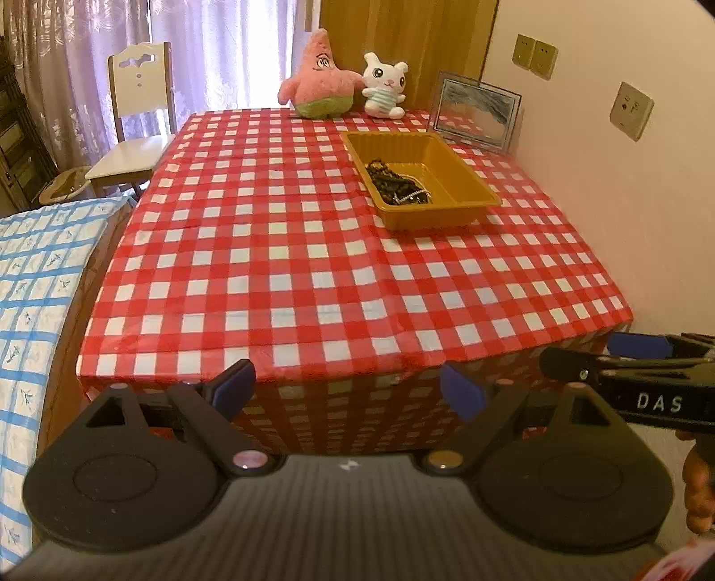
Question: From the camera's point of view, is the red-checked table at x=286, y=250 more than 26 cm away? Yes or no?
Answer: yes

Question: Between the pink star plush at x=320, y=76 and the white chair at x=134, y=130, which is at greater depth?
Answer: the white chair

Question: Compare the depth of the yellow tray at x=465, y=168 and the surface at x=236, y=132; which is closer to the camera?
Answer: the yellow tray at x=465, y=168

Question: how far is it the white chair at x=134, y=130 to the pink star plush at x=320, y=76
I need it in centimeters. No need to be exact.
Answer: approx. 136 cm

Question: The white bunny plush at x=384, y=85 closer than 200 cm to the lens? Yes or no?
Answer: yes

